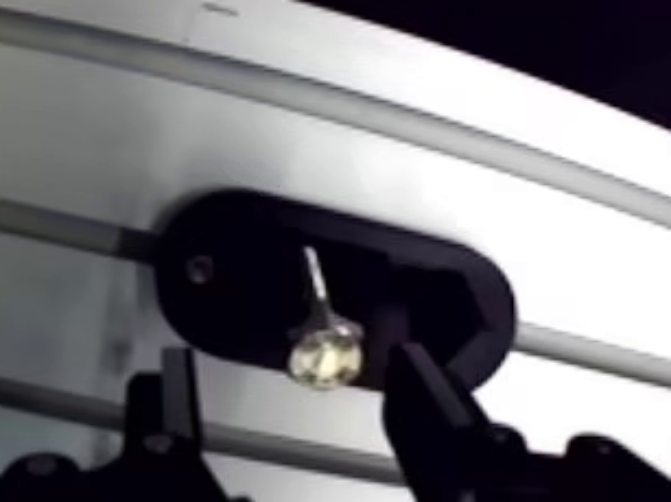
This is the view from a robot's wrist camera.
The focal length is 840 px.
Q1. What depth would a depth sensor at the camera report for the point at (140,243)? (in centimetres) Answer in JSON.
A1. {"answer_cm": 22.5}

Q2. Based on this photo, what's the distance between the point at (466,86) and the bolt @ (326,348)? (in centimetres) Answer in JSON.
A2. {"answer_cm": 9.3}

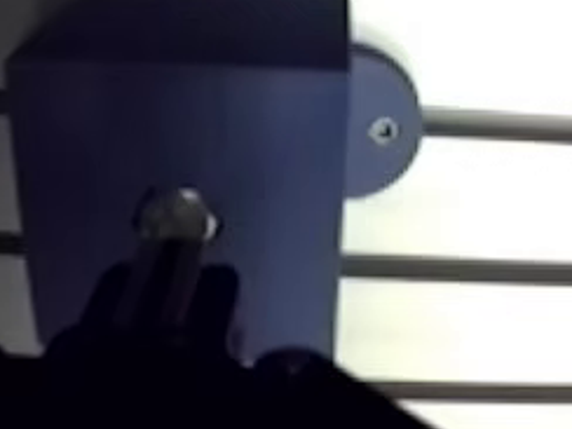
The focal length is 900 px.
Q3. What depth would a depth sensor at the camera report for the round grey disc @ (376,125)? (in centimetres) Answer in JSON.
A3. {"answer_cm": 25.1}

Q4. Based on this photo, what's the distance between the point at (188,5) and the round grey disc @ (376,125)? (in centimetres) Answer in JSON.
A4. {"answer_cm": 6.4}

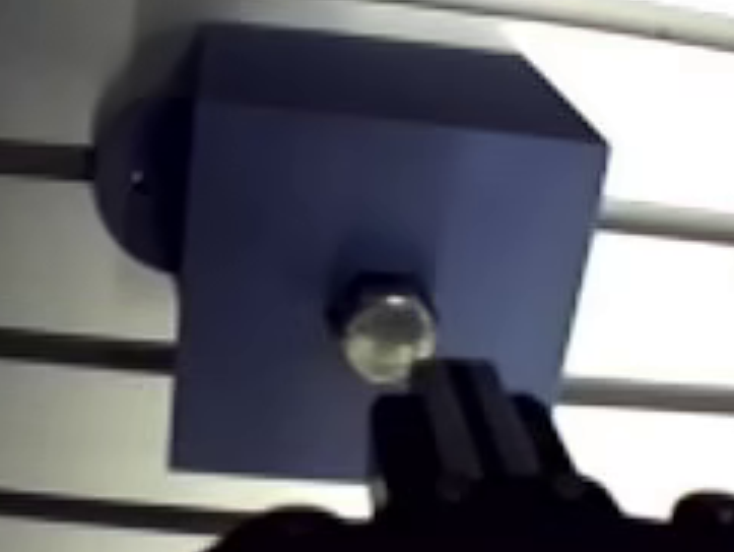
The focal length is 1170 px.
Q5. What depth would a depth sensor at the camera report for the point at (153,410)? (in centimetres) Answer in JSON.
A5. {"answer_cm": 29.9}

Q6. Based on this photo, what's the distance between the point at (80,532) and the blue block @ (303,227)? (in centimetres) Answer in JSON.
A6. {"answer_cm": 14.9}

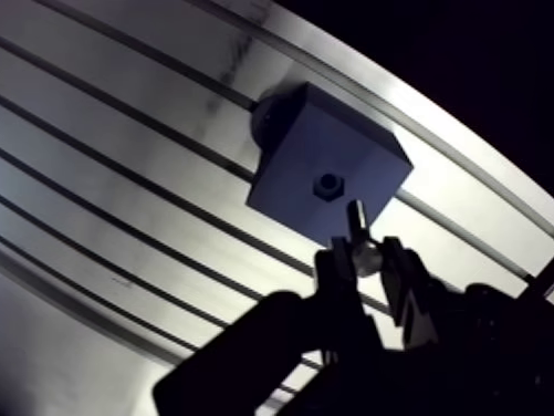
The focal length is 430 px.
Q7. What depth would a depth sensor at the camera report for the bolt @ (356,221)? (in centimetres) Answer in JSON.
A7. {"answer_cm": 19.2}

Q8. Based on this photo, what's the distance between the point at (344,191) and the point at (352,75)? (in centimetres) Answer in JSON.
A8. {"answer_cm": 9.2}

